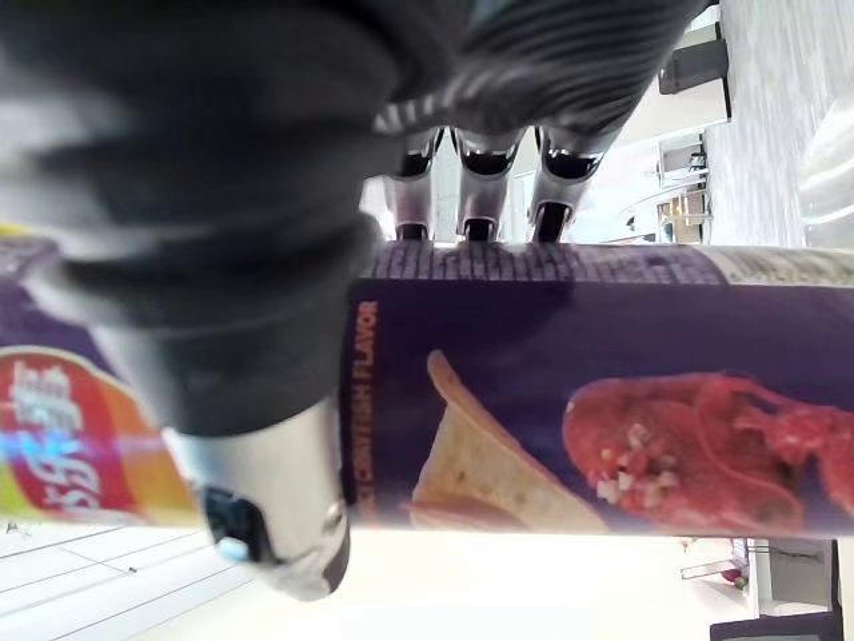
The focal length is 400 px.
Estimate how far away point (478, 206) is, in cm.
13.6
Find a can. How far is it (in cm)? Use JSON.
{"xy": [535, 387], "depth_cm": 8.1}
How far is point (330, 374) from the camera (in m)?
0.07
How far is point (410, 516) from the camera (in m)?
0.09
